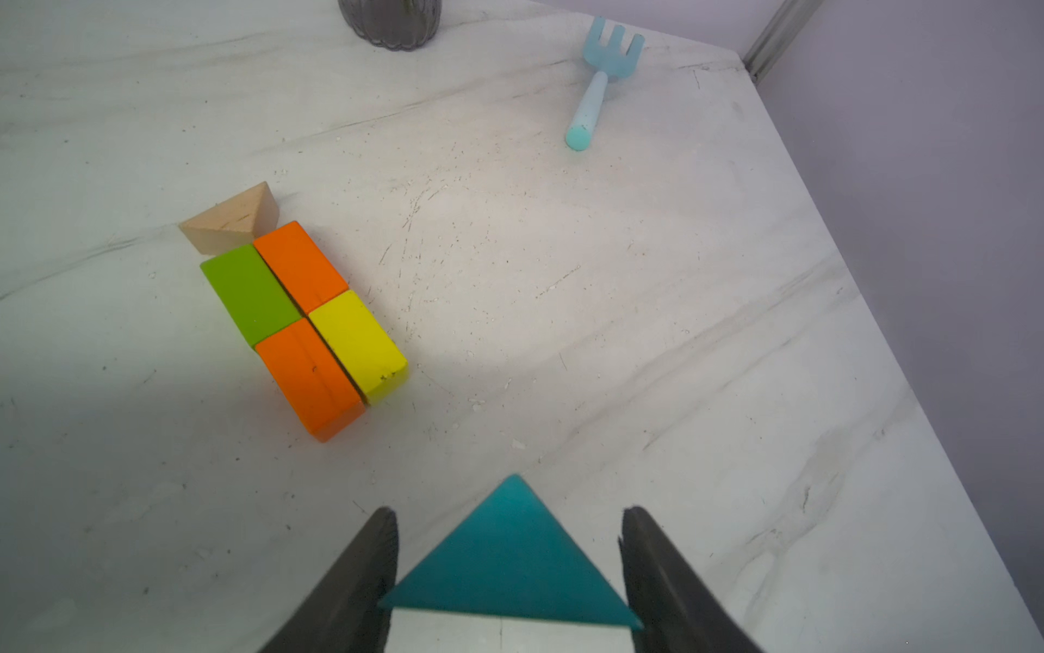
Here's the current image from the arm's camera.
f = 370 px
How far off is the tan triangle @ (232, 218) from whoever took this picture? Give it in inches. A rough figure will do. 9 inches
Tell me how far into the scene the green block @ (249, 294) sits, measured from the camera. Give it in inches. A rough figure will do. 9 inches
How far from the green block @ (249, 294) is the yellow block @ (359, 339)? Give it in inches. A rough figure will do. 3 inches
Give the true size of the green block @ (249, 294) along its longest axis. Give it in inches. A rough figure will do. 2 inches
